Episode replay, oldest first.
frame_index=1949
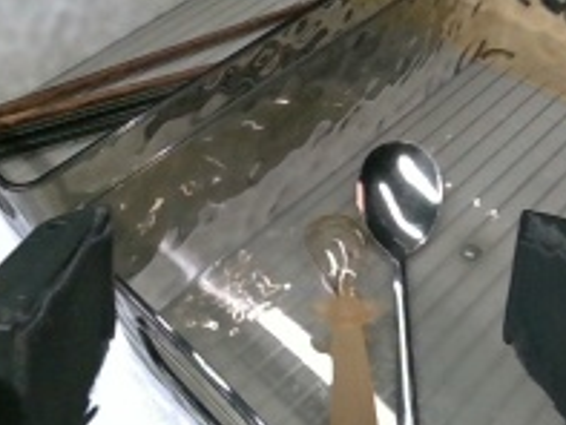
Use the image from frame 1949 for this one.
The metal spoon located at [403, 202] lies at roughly 26.0 centimetres from the camera.
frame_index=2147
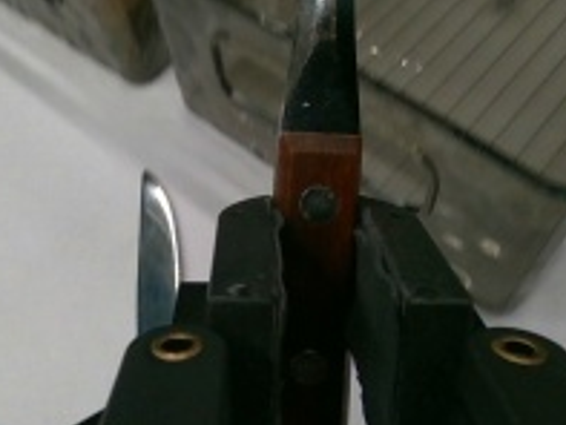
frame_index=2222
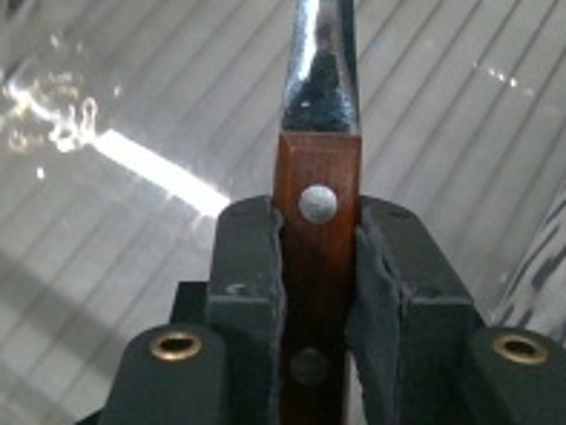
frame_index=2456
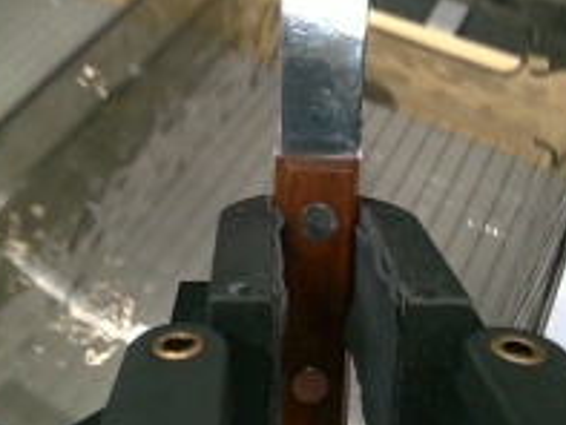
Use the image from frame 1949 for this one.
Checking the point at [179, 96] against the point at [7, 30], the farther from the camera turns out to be the point at [7, 30].
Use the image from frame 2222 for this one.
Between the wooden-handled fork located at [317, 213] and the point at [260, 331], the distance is 2.6 centimetres.
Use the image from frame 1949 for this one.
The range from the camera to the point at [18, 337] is 6.3 centimetres.
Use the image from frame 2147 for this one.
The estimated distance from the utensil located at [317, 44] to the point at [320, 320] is 4.0 centimetres.
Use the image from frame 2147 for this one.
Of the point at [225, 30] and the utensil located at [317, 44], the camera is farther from the point at [225, 30].
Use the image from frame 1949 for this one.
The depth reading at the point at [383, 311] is 25.2 centimetres.
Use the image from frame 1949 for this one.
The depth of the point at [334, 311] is 25.2 centimetres.
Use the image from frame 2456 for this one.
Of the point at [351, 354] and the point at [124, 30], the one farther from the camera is the point at [124, 30].
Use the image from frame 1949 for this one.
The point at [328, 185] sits 29.9 centimetres from the camera.
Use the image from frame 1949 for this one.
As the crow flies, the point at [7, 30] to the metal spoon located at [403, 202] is 23.3 centimetres.
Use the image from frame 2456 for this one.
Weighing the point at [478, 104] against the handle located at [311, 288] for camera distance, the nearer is the handle located at [311, 288].
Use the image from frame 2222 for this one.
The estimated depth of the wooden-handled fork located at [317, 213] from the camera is 9.2 centimetres.
